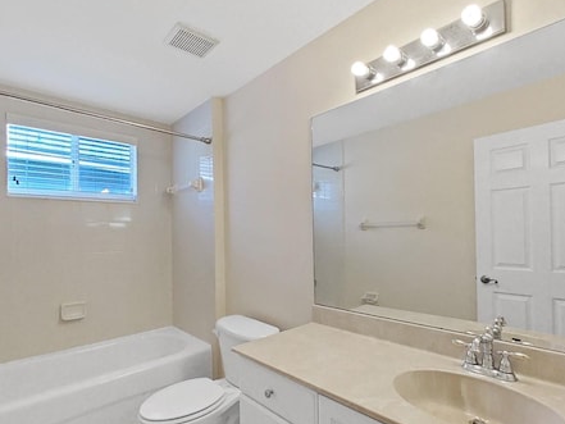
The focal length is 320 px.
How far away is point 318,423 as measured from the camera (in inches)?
37.8

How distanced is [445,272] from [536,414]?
53 centimetres

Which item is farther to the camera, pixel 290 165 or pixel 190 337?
pixel 190 337

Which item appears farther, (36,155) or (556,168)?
(36,155)

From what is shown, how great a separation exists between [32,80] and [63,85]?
17cm

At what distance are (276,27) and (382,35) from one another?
55 centimetres

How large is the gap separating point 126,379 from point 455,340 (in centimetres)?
195

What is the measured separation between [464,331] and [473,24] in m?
1.11

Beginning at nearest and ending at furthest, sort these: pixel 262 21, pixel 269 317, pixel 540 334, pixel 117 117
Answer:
pixel 540 334 → pixel 262 21 → pixel 269 317 → pixel 117 117

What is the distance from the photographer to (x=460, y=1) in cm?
124

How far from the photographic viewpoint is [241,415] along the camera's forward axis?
50.1 inches

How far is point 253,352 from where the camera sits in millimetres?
1243

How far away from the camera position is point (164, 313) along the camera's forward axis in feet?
9.63

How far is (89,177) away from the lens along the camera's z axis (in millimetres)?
2667

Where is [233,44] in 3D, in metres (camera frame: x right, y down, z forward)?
(-0.27, -0.92, 1.85)

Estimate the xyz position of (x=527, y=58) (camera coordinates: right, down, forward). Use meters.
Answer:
(0.82, -0.51, 1.09)

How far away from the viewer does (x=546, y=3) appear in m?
1.05

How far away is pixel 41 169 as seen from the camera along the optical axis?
96.8 inches

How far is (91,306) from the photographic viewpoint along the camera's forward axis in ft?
8.33

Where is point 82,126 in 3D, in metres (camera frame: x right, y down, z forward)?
(-1.61, -0.68, 2.65)

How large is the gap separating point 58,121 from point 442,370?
298 cm

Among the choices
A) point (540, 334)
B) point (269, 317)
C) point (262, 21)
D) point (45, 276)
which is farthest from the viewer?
point (45, 276)

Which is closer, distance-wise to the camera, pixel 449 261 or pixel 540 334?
pixel 540 334
